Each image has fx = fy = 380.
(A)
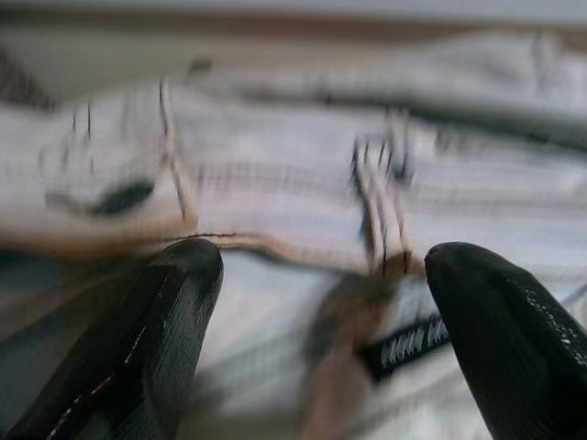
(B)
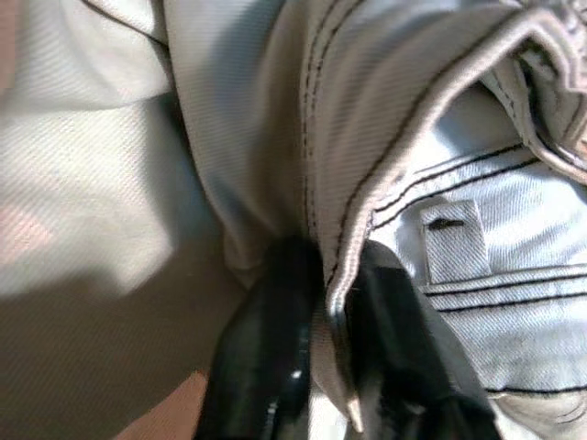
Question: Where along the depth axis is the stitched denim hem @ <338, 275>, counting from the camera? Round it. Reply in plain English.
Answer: Seen from the camera, the stitched denim hem @ <338, 275> lies at a depth of 3 inches.

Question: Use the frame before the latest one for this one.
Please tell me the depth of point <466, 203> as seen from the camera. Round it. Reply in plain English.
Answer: The estimated depth of point <466, 203> from the camera is 5 inches.

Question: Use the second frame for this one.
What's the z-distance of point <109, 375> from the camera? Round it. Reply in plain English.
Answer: The distance from the camera to point <109, 375> comes out to 3 inches.

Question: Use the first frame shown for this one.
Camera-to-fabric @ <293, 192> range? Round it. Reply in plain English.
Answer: The camera sees the fabric @ <293, 192> at a depth of 5 inches.

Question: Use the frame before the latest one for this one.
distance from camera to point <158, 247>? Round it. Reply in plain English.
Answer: Point <158, 247> is at a depth of 4 inches.

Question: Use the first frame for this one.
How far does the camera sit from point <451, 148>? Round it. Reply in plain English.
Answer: Point <451, 148> has a depth from the camera of 6 inches.

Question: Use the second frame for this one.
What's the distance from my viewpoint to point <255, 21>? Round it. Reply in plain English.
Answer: Point <255, 21> appears at a camera distance of 3 inches.

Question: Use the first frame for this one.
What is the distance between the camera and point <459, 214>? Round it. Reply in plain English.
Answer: The distance from the camera to point <459, 214> is 5 inches.

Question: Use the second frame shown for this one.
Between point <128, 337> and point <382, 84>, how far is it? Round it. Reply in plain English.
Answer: The distance separating point <382, 84> and point <128, 337> is roughly 3 inches.

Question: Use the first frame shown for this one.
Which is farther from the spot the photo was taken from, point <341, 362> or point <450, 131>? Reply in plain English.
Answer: Comparing how far point <341, 362> and point <450, 131> are from the camera, the farther is point <450, 131>.

